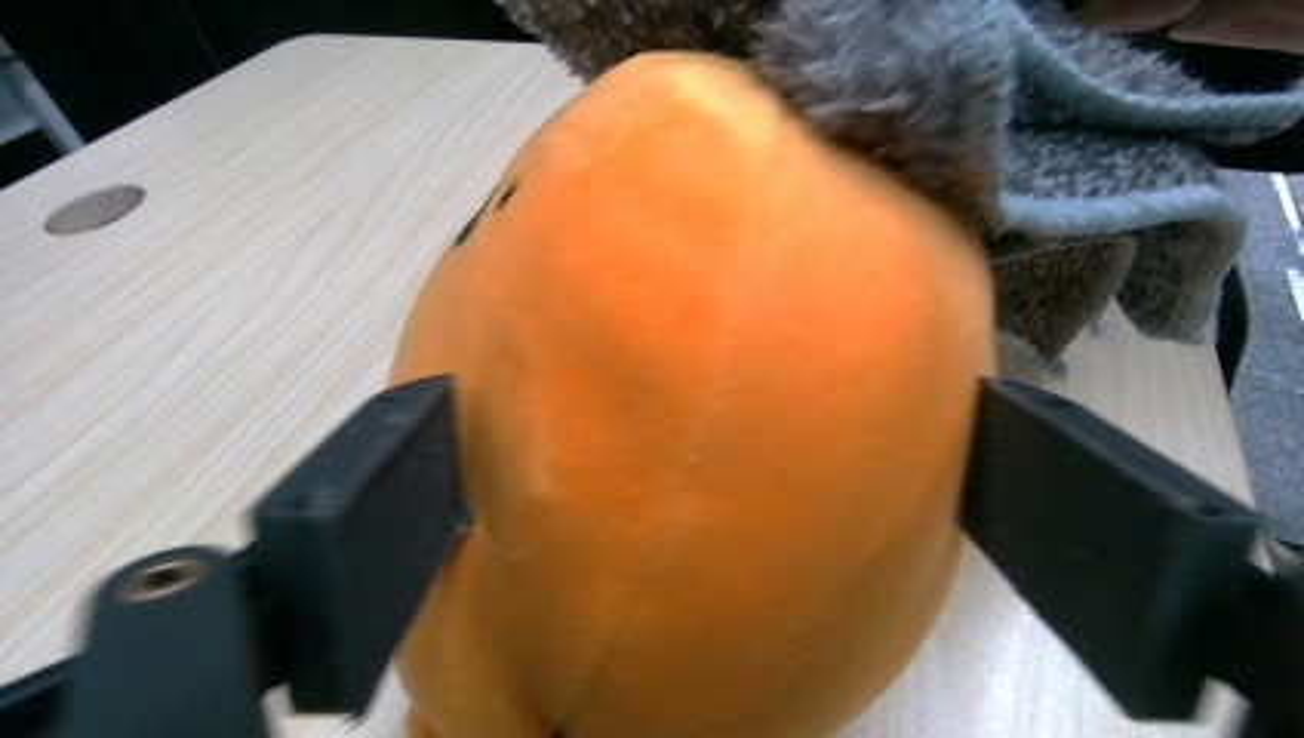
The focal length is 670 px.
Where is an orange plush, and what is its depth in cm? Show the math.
Pixel: (699, 321)
Edge pixels: (456, 395), (976, 395)
Span in pixels = 976 - 456 = 520 px
Physical span ≈ 6.9 cm
Distance = focal length × physical span / span in pixels = 670 × 6.9 / 520 = 8.9 cm
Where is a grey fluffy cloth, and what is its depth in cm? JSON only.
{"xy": [1034, 121], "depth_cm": 11.4}
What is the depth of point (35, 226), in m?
0.354
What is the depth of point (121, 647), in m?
0.050
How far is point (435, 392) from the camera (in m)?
0.085
